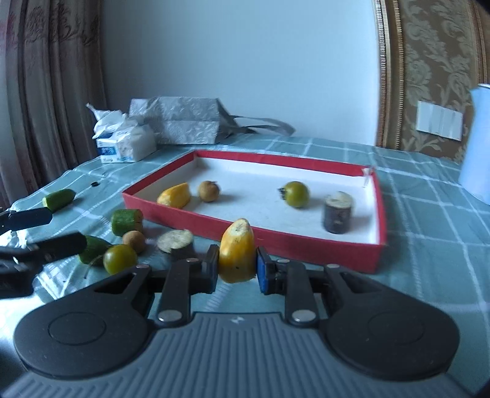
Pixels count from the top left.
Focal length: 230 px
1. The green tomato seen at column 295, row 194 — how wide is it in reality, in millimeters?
33
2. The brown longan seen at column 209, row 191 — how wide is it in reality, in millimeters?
30
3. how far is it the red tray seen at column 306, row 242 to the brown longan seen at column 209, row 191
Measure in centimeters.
15.5
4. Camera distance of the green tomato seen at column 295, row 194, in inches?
10.8
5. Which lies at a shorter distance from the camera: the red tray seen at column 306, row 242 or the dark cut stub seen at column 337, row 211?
red tray
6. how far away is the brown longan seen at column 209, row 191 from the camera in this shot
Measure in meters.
0.300
